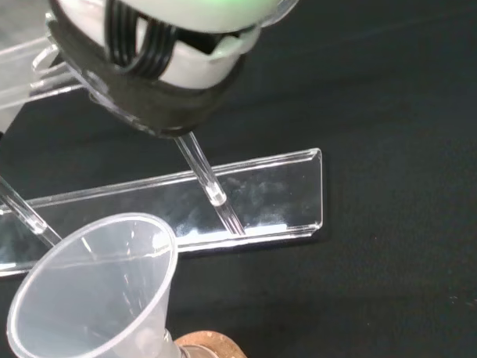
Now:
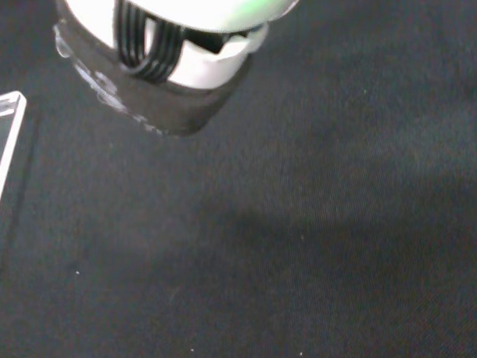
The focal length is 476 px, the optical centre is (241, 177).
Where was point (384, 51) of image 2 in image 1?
out of view
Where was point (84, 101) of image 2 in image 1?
[356, 155]
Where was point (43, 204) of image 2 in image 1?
[345, 206]
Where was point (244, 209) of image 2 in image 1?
[470, 214]
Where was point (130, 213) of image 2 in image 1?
[400, 213]
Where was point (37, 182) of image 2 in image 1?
[338, 195]
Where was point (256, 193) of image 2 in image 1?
[476, 206]
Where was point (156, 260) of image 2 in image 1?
[422, 235]
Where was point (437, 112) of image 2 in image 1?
out of view
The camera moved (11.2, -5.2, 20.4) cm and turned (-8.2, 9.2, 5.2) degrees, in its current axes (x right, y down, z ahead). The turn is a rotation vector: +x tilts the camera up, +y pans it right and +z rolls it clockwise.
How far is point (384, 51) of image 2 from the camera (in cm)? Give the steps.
Match in image 1: out of view, so can't triangulate
Estimated depth: about 21.0 cm
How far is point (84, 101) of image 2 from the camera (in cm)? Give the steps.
Match in image 1: (356, 155)
Lens distortion: small
Without the rotation = (356, 155) rotated by (8.2, -9.2, -5.2) degrees = (273, 80)
Disparity in x = 273 - 84 = 189 px
Pixels from centre = 273 - 241 = 32 px
Depth = (focal length * move right - pixels from centre * move ahead) / disparity = (476 * 11.2 - 32 * 20.4) / 189 = (5331.2 - 652.8) / 189 = 4678.4 / 189 = 24.8 cm
